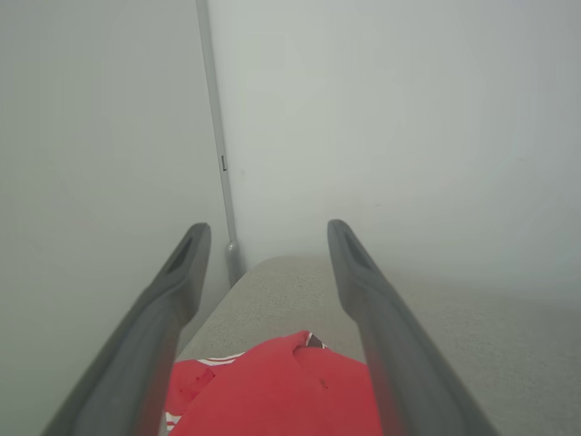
The spot at (537,97) sits 0.424 m from the camera.
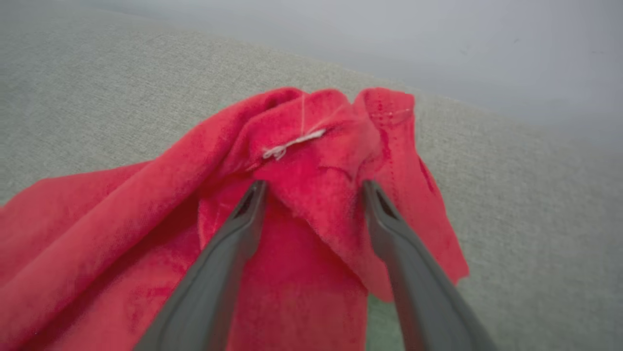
The spot at (533,157) sits 0.160 m from the camera.
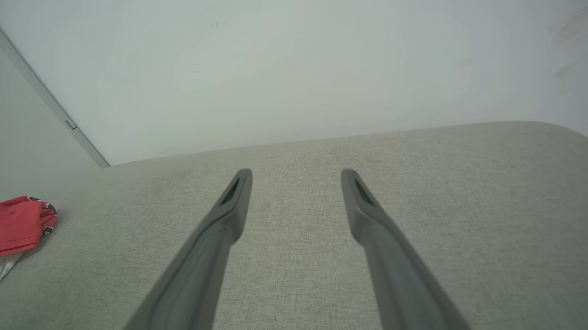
The spot at (191,156) sits 0.529 m from the camera.
